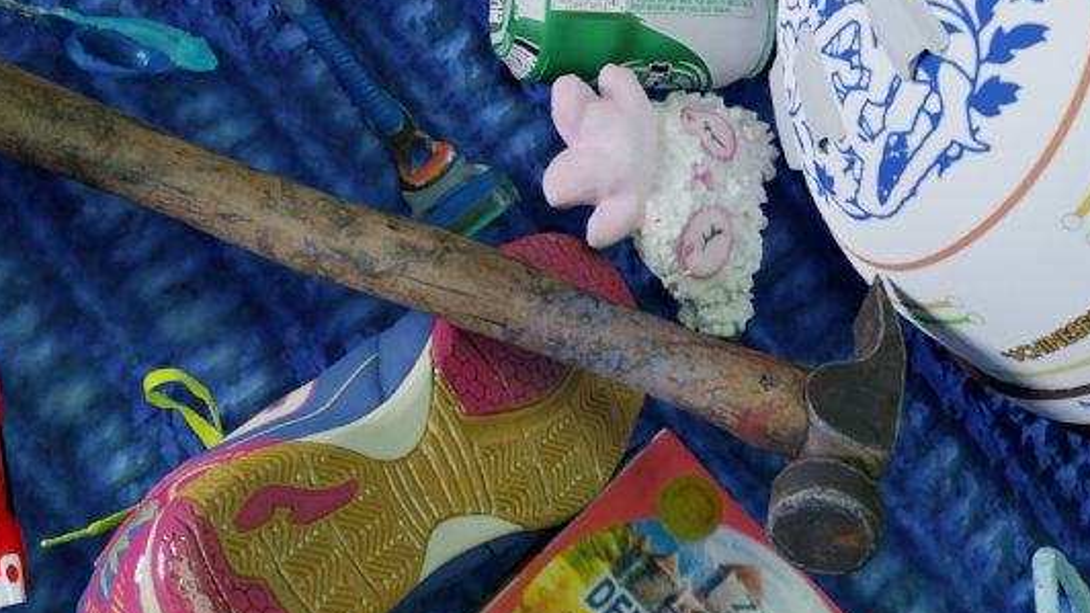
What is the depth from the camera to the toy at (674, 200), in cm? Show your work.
Edge pixels: (702, 92), (702, 333)
True size across the view ≈ 8.8 cm
Size in pixels = 333 - 92 = 241 px
Focal length ≈ 1880 px
Distance from the camera = focal length × true size / size in pixels = 1880 × 8.8 / 241 = 68.6 cm
